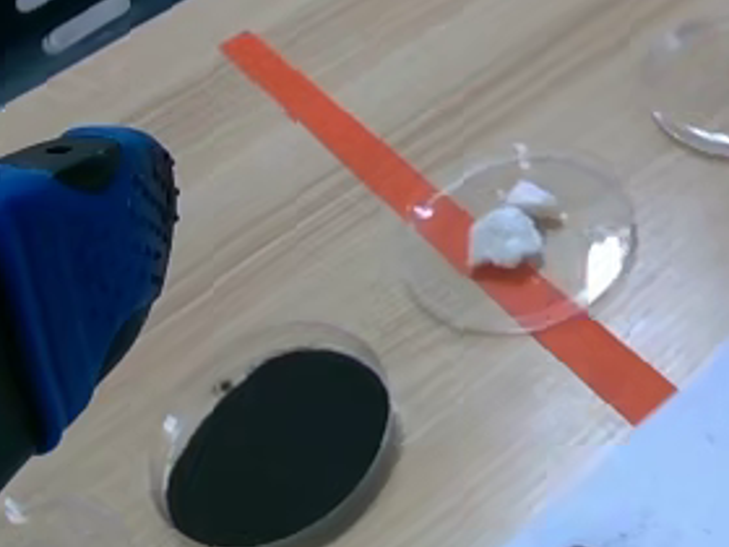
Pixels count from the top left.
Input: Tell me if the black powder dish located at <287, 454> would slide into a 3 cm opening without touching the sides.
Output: no
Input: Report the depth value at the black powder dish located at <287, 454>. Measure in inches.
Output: 13.6 in
